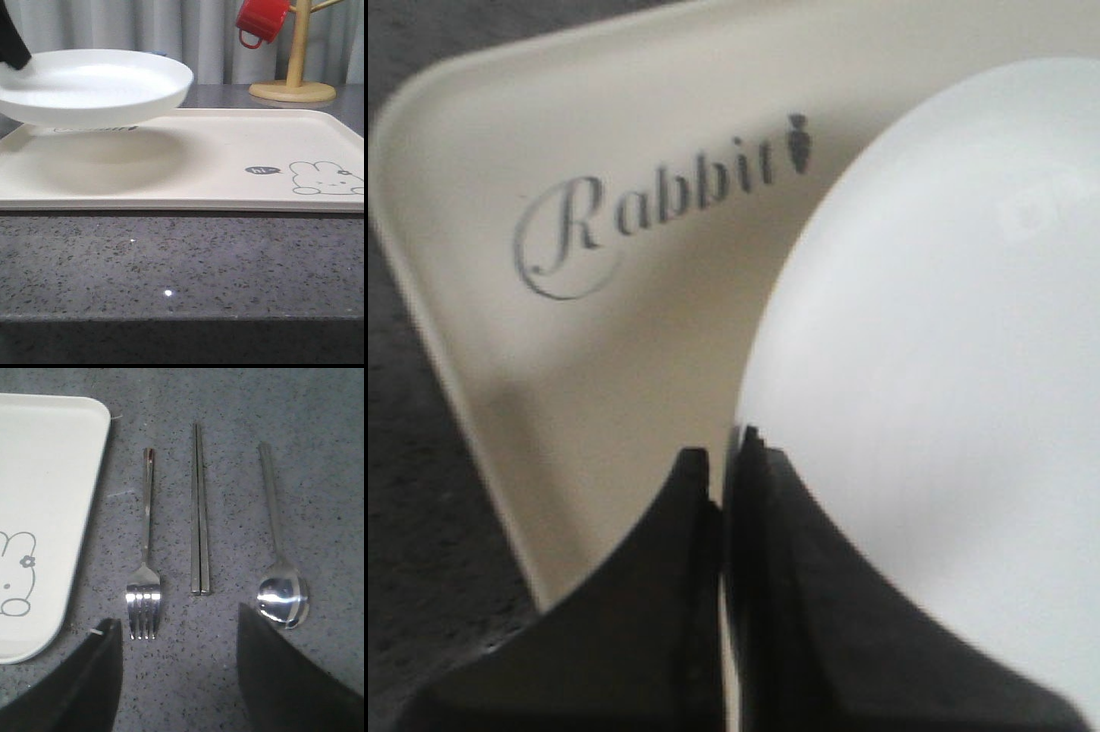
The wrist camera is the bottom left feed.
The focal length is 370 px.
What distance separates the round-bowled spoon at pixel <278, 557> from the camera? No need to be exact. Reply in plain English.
Maybe 12 inches.

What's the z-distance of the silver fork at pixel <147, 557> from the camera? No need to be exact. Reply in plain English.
11 inches from the camera.

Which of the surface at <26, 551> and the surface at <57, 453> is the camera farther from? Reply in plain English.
The surface at <57, 453> is further.

